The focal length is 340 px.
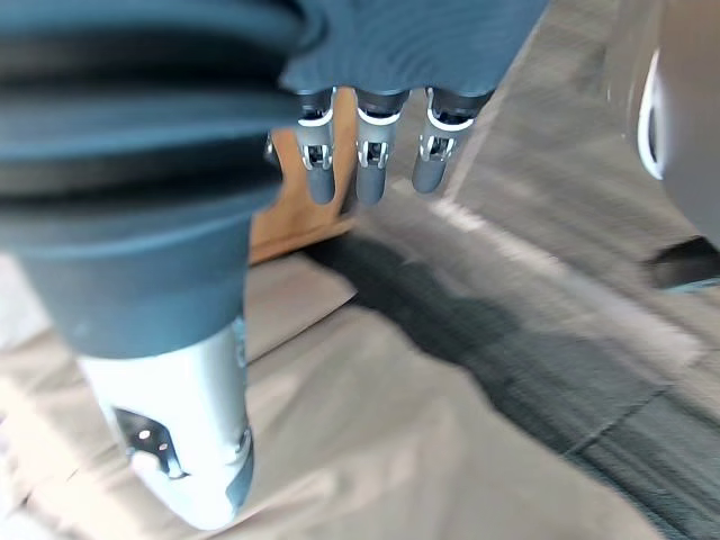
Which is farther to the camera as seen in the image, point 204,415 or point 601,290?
point 601,290

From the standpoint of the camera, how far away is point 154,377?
0.08 m

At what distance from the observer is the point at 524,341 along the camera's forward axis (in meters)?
0.65

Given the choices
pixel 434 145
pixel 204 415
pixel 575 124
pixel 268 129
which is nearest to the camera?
pixel 268 129

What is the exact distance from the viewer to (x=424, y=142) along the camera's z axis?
0.14m

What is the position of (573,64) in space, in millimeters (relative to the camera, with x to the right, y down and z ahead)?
(344, -338, 522)

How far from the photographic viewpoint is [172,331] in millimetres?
72

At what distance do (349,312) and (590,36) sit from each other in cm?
58.0

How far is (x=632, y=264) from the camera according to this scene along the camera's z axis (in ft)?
1.77

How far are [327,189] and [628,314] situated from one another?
612mm

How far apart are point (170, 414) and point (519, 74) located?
698 millimetres

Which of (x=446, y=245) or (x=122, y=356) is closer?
(x=122, y=356)

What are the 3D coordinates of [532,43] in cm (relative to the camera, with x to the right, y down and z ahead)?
(29.3, -38.7, 54.5)

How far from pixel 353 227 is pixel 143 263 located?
81.1 centimetres

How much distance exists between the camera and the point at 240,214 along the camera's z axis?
0.210 feet

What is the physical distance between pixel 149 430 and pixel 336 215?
0.77 metres

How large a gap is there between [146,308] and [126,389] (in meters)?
0.03

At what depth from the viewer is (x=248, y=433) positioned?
0.348 ft

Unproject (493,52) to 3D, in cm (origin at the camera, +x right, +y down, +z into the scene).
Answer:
(3.0, -4.9, 7.2)

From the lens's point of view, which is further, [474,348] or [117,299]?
[474,348]

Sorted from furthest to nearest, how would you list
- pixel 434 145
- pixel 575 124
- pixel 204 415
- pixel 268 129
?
pixel 575 124 > pixel 434 145 > pixel 204 415 > pixel 268 129

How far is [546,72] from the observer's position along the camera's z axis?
0.55 metres

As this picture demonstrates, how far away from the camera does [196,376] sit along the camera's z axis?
8.2cm
